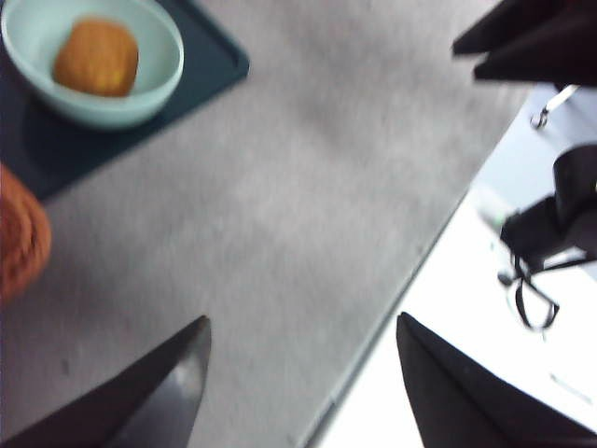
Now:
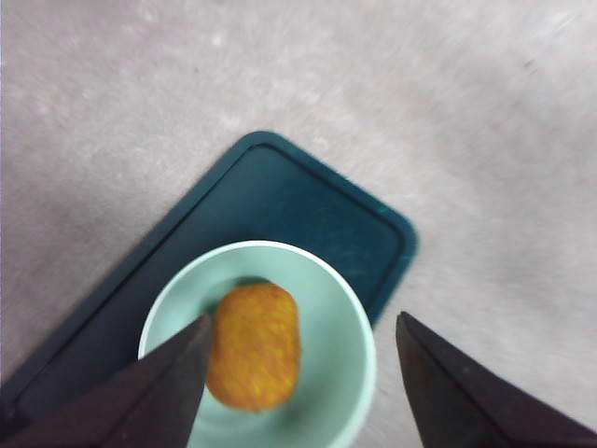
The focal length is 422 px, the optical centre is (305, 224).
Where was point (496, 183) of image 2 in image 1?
[319, 60]
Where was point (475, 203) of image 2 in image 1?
[299, 65]
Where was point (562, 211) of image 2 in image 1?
[360, 91]
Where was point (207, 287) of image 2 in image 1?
[71, 14]
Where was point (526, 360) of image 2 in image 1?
[305, 157]
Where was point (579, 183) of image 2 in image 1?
[377, 81]
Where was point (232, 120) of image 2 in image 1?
out of view
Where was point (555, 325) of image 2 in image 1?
[333, 147]
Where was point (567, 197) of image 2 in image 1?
[366, 85]
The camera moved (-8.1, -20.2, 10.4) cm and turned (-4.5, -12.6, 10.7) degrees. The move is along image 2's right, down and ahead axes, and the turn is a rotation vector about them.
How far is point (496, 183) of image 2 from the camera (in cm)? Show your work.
Same point in image 1: (319, 60)
Lens distortion: small
Corrected for the turn = (319, 60) rotated by (4.5, 12.6, -10.7) degrees = (379, 7)
Disparity in y = 7 - 183 = -176 px
Pixels from centre = 7 - 224 = -217 px
Depth = (focal length * move down - pixels from centre * move ahead) / disparity = (422 * (-20.2) - (-217) * 10.4) / (-176) = (-8524.4 - (-2256.8)) / (-176) = -6267.6 / (-176) = 35.6 cm
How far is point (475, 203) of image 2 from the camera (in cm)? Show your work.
Same point in image 1: (299, 65)
Lens distortion: small
Corrected for the turn = (299, 65) rotated by (4.5, 12.6, -10.7) degrees = (359, 19)
Disparity in y = 19 - 203 = -184 px
Pixels from centre = 19 - 224 = -205 px
Depth = (focal length * move down - pixels from centre * move ahead) / disparity = (422 * (-20.2) - (-205) * 10.4) / (-184) = (-8524.4 - (-2132)) / (-184) = -6392.4 / (-184) = 34.7 cm
